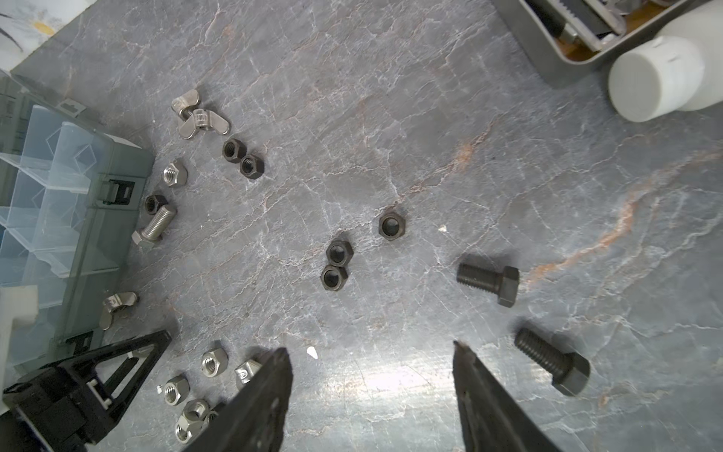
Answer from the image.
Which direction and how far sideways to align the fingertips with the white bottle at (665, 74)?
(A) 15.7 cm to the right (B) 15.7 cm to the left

A

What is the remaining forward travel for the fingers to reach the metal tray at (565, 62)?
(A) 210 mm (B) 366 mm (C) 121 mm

C

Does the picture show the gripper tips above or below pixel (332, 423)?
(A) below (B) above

B

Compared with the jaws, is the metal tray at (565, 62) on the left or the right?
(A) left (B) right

B

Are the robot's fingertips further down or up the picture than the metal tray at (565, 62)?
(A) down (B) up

A

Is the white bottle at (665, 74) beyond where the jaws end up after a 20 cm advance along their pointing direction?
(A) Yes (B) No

B

